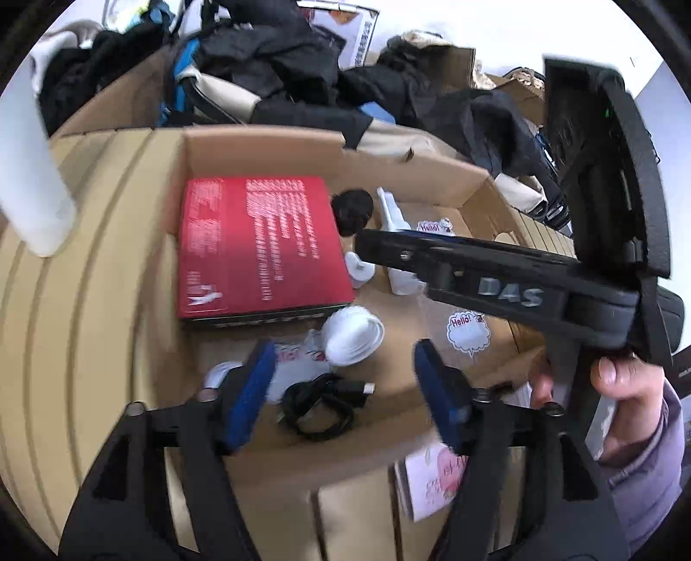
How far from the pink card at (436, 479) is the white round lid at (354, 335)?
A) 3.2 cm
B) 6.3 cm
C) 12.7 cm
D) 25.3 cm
C) 12.7 cm
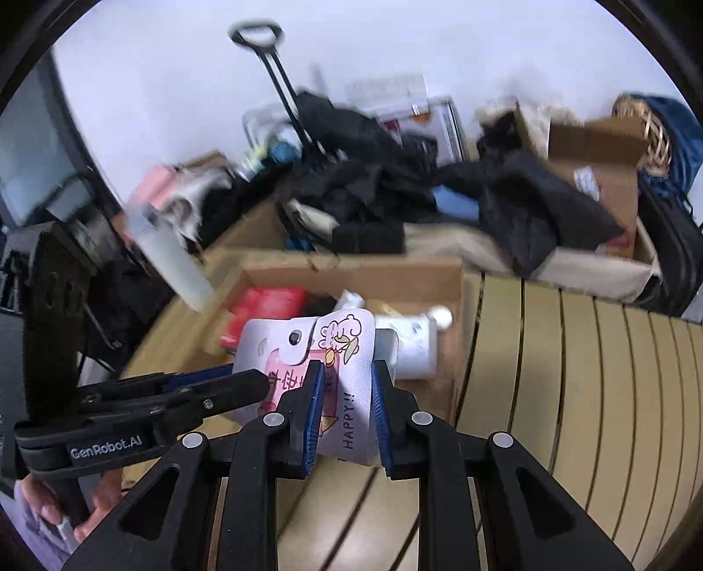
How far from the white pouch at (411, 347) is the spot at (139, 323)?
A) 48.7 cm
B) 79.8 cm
B) 79.8 cm
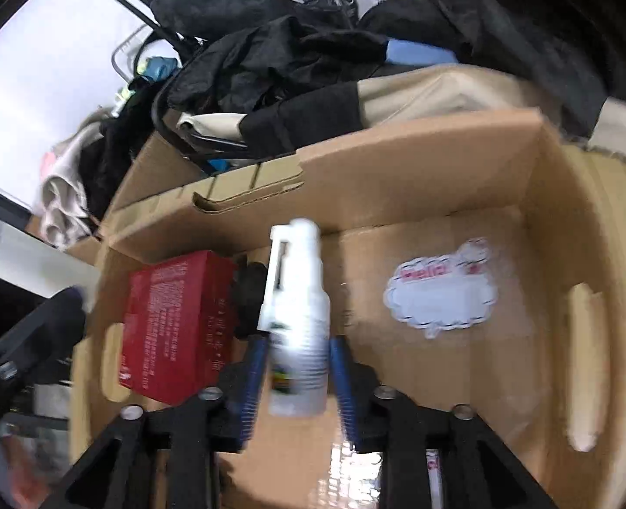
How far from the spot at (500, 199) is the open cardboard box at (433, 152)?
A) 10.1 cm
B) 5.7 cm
B) 5.7 cm
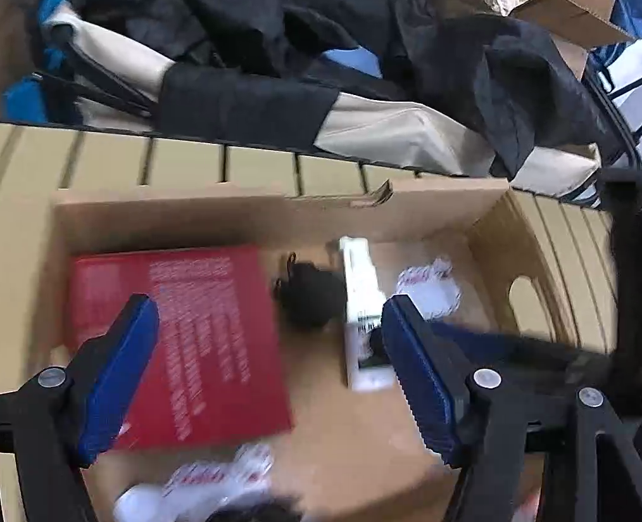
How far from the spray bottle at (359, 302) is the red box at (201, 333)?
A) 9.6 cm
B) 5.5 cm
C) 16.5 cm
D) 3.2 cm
A) 9.6 cm
